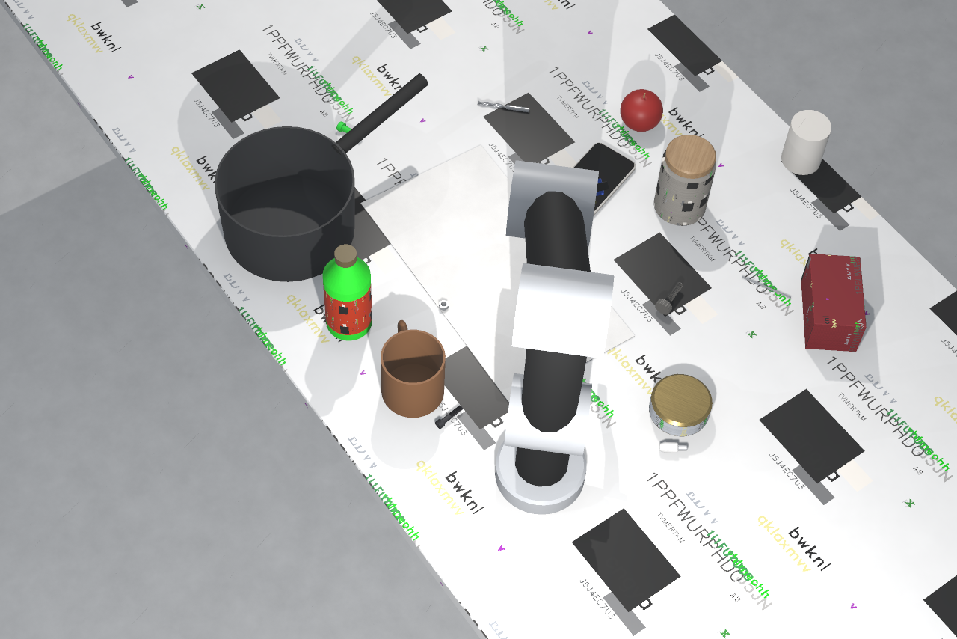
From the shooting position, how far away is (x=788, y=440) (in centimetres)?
236.5

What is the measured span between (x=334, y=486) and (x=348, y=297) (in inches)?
34.80

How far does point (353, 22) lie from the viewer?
9.061ft

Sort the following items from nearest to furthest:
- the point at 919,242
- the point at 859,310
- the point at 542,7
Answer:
the point at 859,310
the point at 542,7
the point at 919,242

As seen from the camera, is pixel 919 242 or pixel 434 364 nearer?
pixel 434 364

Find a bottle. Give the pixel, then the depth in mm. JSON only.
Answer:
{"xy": [348, 295], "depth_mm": 2332}

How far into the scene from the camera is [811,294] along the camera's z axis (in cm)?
242.7

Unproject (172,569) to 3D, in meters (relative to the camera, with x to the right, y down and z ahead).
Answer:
(-0.548, 0.446, 3.047)

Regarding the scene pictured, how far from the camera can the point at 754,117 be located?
8.798 feet

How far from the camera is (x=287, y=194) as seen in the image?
8.408ft

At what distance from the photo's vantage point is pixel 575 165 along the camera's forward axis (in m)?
2.607

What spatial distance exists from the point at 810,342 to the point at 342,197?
0.725 metres

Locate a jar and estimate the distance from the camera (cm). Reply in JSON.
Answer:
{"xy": [685, 179], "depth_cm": 246.7}

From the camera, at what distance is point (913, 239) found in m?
3.506

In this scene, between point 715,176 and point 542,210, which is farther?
point 715,176

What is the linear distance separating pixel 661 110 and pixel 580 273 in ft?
2.718

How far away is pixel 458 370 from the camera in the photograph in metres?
2.408

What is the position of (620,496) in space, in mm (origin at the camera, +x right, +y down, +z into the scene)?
(192, 240, 2308)

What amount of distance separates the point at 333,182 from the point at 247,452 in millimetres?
802
